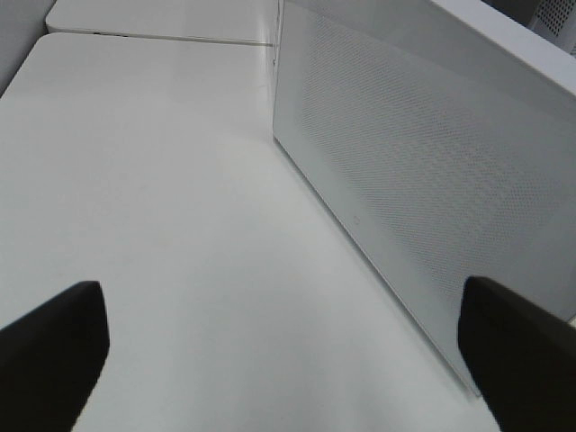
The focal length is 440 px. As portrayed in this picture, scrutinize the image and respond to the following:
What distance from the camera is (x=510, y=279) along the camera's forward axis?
0.909 ft

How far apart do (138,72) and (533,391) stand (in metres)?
0.616

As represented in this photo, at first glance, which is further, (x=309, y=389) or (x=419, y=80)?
(x=309, y=389)

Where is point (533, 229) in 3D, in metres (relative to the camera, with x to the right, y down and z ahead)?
(0.138, 0.019, 0.252)

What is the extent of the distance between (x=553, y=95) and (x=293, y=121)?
0.937 feet

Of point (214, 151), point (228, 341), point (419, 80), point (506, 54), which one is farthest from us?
point (214, 151)

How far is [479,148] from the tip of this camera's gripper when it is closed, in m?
0.196

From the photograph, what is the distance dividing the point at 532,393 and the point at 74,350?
0.099 m

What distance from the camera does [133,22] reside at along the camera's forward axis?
0.697m

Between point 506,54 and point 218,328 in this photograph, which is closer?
point 506,54

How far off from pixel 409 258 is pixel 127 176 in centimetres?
30.7

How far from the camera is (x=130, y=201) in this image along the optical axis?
46.2 cm

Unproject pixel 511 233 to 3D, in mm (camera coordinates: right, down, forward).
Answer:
(134, 22, 266)

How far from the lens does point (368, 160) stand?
1.224 feet

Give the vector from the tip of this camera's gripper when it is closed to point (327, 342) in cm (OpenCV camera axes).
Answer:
(3.4, 9.1, 25.4)

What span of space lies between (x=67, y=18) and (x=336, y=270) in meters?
0.580

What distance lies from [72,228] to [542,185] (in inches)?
15.66

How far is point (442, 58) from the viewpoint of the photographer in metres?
0.270

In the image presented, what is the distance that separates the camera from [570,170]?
22.2 centimetres

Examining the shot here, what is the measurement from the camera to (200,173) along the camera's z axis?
495 mm

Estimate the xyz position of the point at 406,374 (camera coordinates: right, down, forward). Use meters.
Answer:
(0.097, 0.144, 0.361)

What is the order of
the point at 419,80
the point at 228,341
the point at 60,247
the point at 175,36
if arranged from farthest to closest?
the point at 175,36 > the point at 60,247 > the point at 228,341 > the point at 419,80

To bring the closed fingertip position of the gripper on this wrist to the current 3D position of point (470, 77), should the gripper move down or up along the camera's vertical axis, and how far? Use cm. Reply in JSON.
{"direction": "up", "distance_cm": 10.0}

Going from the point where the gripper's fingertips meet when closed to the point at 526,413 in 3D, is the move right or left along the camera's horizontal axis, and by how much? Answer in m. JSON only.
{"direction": "right", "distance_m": 0.050}

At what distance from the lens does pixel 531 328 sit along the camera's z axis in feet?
0.300

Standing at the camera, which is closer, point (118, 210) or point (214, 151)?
point (118, 210)

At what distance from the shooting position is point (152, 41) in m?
0.667
